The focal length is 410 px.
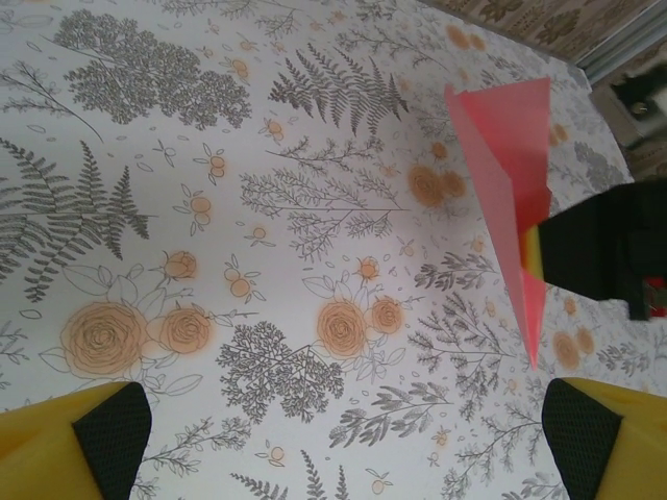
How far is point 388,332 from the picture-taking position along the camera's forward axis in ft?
1.010

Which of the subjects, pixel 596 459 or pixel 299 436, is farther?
pixel 299 436

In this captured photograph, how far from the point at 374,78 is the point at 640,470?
0.404 meters

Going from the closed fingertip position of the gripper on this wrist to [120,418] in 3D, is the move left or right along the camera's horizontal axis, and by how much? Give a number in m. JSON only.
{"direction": "left", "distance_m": 0.047}

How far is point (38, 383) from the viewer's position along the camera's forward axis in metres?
0.195

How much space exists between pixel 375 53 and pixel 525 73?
297 mm

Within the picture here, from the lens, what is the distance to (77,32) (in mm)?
268

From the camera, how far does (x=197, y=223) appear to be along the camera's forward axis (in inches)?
10.38

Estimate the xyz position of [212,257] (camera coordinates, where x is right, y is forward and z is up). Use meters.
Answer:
(-0.080, 0.260, -0.005)

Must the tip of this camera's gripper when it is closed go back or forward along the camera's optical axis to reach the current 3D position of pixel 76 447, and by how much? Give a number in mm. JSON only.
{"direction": "back", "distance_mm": 23}

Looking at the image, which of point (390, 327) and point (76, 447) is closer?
point (76, 447)

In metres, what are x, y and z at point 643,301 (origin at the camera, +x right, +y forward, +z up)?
(0.148, 0.194, -0.025)

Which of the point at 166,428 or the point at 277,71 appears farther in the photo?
the point at 277,71

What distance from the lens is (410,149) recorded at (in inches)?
15.65

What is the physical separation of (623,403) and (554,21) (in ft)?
2.506

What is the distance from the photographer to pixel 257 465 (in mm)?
230

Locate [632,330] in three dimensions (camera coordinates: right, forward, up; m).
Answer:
(0.357, 0.486, -0.097)

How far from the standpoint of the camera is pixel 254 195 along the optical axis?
11.50 inches

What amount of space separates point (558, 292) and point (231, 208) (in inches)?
14.08

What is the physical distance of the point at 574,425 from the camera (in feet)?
0.268

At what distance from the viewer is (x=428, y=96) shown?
0.446 metres

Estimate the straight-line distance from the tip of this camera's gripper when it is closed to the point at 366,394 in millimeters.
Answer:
199

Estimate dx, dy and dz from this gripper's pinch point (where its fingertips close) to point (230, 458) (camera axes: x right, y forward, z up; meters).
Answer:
(-0.061, 0.131, -0.082)

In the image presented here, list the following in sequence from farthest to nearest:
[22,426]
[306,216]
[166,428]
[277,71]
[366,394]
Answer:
[277,71]
[306,216]
[366,394]
[166,428]
[22,426]

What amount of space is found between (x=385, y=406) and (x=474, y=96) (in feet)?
0.764

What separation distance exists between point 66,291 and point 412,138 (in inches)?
12.59

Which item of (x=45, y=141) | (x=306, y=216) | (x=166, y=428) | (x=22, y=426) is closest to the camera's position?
(x=22, y=426)
